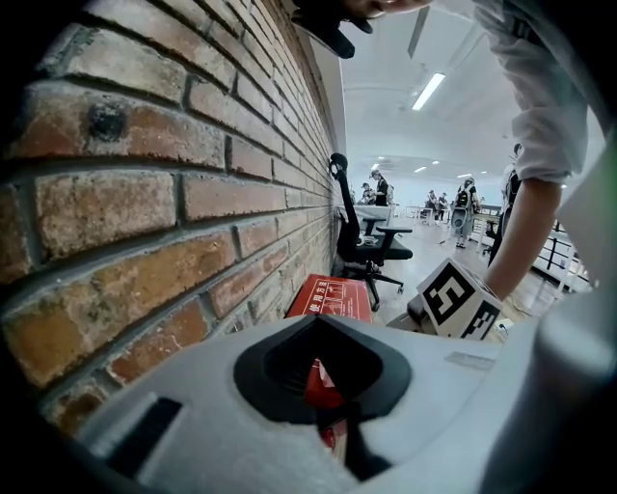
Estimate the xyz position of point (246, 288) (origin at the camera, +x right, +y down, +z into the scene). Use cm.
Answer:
(-9.9, 6.8, 20.6)

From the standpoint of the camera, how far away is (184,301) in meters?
0.11

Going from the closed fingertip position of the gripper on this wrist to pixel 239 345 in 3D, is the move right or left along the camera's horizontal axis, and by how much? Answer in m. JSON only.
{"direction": "left", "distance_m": 0.047}

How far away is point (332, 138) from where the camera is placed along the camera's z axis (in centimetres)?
132.5

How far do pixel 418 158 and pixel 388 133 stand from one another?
134.6 centimetres

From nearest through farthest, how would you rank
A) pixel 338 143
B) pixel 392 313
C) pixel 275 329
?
1. pixel 275 329
2. pixel 392 313
3. pixel 338 143

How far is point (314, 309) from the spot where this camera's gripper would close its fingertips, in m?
0.24

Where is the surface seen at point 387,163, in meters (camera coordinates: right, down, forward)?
(2.387, -2.516, 3.917)

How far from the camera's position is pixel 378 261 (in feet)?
3.52

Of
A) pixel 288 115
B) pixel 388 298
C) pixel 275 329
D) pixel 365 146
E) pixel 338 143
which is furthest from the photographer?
pixel 365 146

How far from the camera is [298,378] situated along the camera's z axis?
7.5 cm

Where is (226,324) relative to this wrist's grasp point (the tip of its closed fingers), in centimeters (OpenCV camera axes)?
(-12.0, 5.4, 5.1)

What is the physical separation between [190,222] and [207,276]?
61mm

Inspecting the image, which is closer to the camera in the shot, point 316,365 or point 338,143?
point 316,365

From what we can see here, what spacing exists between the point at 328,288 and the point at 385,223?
1339mm

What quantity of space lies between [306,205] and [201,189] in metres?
0.41

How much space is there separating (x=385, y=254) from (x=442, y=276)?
3.167 feet

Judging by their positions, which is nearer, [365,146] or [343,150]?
[343,150]

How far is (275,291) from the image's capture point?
29.9 centimetres

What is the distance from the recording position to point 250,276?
0.708ft

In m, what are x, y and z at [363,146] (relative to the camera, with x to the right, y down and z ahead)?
(1.492, -2.750, 3.513)

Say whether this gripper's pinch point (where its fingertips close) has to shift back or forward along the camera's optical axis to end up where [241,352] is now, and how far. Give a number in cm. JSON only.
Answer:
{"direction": "back", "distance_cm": 5.1}

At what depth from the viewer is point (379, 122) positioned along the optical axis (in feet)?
9.32

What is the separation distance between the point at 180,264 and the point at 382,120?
4.54 metres

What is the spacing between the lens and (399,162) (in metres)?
3.74

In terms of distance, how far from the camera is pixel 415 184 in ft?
14.10
